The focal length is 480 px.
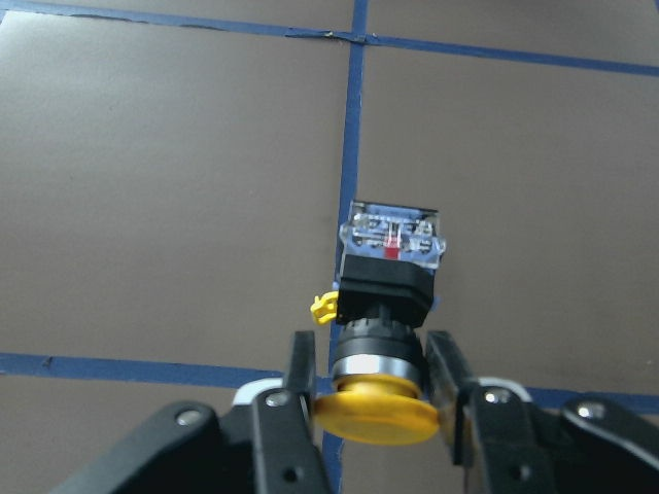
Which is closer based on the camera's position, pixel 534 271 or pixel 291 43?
pixel 534 271

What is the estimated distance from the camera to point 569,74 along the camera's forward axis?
0.33 m

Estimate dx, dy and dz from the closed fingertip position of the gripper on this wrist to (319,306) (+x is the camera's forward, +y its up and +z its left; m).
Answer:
(0.001, 0.019, 0.017)

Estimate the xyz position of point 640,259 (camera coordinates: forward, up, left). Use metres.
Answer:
(0.278, -0.008, -0.176)

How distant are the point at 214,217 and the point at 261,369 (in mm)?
88

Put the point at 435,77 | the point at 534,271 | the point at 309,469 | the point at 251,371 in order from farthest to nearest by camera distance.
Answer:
the point at 435,77 > the point at 534,271 > the point at 251,371 > the point at 309,469

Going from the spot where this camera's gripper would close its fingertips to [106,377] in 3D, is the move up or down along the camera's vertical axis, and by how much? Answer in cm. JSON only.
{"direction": "down", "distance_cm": 2.4}

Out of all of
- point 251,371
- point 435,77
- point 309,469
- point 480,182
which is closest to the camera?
point 309,469

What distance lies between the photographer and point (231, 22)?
0.32 m

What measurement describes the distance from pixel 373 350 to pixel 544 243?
180mm

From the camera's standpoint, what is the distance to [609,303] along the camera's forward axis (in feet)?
0.87

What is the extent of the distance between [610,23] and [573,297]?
0.23m

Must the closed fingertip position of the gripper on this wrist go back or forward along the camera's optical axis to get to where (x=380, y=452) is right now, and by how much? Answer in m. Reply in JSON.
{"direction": "forward", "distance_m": 0.065}

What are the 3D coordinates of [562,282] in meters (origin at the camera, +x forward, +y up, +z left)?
(0.268, -0.021, -0.125)

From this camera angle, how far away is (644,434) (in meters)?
0.10

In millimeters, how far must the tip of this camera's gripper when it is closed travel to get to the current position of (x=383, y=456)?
89

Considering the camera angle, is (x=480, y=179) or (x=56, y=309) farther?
(x=480, y=179)

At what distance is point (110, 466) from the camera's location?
0.296ft

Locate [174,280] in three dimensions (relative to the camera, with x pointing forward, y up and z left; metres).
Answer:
(0.250, -0.018, 0.085)

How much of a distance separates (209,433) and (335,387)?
4.8cm

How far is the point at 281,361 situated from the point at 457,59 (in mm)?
233

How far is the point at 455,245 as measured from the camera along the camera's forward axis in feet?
0.89

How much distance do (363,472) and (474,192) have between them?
0.17 m

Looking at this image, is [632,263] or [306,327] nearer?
[306,327]

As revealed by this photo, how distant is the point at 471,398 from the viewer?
113 mm

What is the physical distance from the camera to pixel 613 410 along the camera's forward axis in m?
0.10

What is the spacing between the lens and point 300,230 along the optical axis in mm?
267
